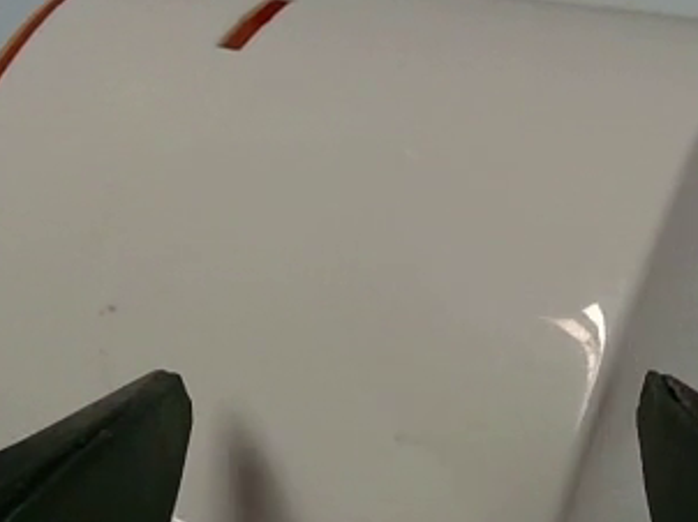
The point at column 38, row 114 is how far from the camera, in m?
0.221m.
Is the distance from the camera to the point at column 82, row 118 smaller than the distance from the camera to the point at column 514, row 465? Reply YES or NO.
NO.
The point at column 615, row 28 is less than 0.099m from camera, true? Reply YES or NO.
NO.
I need to know: is the point at column 463, row 28 over 0.3m from the camera? Reply YES or NO.
NO.
Along the optical axis, what's the offset from the point at column 262, row 465 to the point at column 192, row 137, in m?
0.031m.
